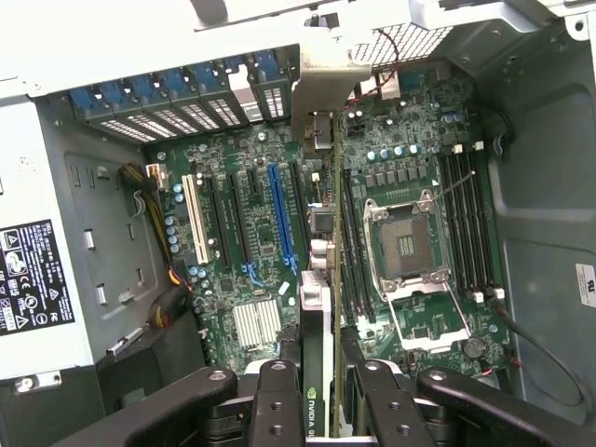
- How far is it from the spot at (479, 175) over to the gpu at (317, 354)? I need it in millimeters. Number only.
= 297
- Is the gpu at (317, 354) farther from the camera than the motherboard at (251, 224), or is it the other way around?
= motherboard
- Hey, which is nearer the camera, the spot at (362, 86) or the spot at (63, 397)?
= spot at (63, 397)
- please estimate depth for the spot at (403, 149)
I need it in millimeters. Number only.
= 356
- which of the spot at (422, 70) and the spot at (29, 156) does the camera see from farther away
= spot at (422, 70)
- For this image, determine the depth of the spot at (479, 175). I need it in millimeters. Number only.
= 355
- What's the depth of the spot at (170, 282) in this frame? I need it in millimeters. Number only.
= 365
